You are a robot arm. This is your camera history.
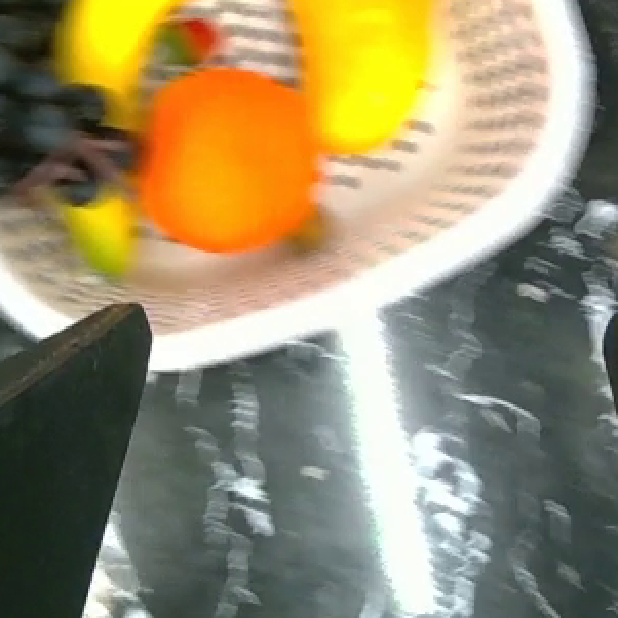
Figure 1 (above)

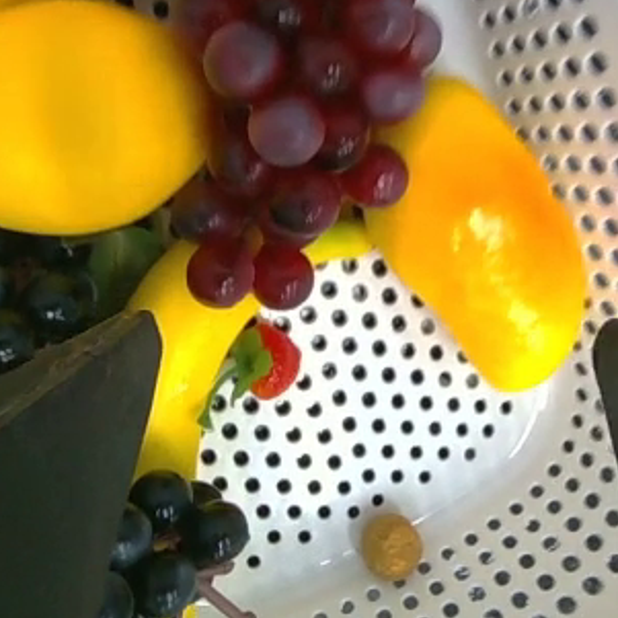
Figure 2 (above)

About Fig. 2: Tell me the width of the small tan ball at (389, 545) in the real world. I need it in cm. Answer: 2
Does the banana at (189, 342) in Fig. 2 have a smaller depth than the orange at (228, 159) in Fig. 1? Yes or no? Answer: yes
